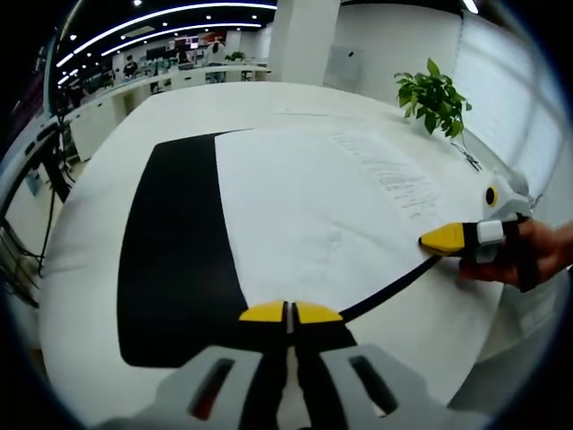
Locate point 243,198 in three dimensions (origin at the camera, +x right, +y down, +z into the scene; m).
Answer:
(-0.046, -0.017, 0.187)

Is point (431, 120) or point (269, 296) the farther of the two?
point (431, 120)

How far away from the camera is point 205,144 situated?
0.261 metres

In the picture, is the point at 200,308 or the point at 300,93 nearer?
the point at 200,308

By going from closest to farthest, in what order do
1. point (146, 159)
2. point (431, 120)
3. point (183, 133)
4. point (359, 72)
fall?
1. point (146, 159)
2. point (183, 133)
3. point (431, 120)
4. point (359, 72)

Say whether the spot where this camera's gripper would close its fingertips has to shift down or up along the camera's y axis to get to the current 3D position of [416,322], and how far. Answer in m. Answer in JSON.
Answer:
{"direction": "down", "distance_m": 0.036}

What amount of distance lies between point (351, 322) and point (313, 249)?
0.067 m

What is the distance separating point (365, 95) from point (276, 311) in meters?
3.256

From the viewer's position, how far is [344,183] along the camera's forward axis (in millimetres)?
224

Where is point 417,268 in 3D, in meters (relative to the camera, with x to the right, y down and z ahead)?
(0.135, 0.055, 0.158)

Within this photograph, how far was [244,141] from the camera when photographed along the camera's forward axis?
0.272m

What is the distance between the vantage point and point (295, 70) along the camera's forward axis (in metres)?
2.160

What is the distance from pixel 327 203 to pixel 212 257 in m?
0.124

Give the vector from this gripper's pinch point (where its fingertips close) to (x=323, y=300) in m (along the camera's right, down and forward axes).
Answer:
(0.022, 0.003, 0.009)

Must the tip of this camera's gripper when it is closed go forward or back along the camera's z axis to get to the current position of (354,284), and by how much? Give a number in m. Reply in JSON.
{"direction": "forward", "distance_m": 0.020}

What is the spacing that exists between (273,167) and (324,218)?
9.5cm

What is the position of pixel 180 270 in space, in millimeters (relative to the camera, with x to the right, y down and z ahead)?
(-85, 43, 127)

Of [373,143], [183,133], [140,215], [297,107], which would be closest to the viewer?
[140,215]

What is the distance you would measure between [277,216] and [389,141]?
0.404 meters

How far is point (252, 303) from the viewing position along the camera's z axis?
11.8 centimetres

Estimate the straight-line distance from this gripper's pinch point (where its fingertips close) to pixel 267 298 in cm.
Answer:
1.9

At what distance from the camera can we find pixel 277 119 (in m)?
0.370

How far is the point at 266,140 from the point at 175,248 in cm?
21.5

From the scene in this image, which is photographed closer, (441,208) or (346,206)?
(346,206)

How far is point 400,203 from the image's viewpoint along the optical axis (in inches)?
8.39

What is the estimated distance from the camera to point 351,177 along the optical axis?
23.5cm

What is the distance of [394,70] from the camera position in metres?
1.735
